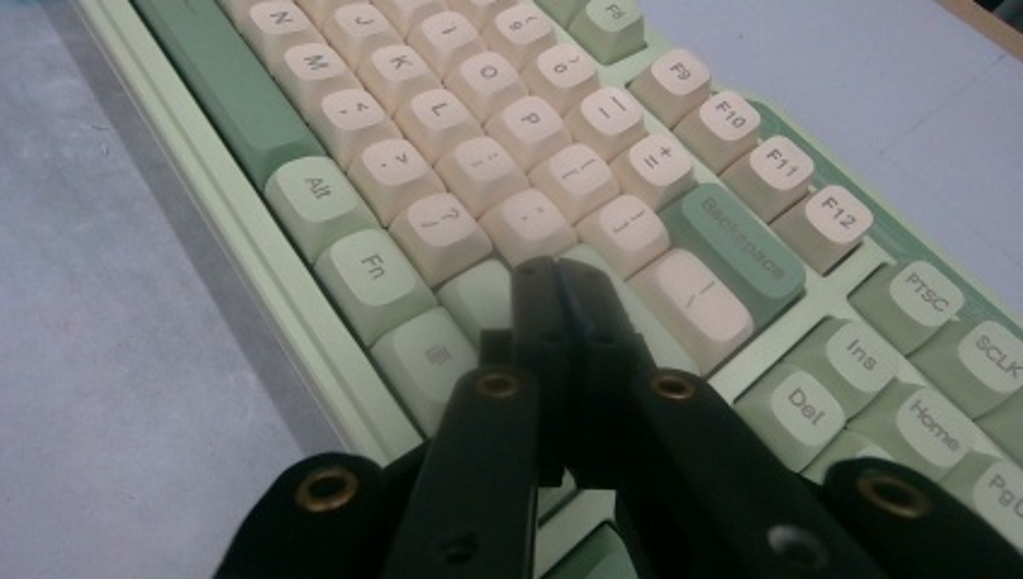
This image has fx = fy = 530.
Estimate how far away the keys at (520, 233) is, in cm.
12.9
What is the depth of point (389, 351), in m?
0.102
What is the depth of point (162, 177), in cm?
14.1
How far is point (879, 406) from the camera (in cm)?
11.4
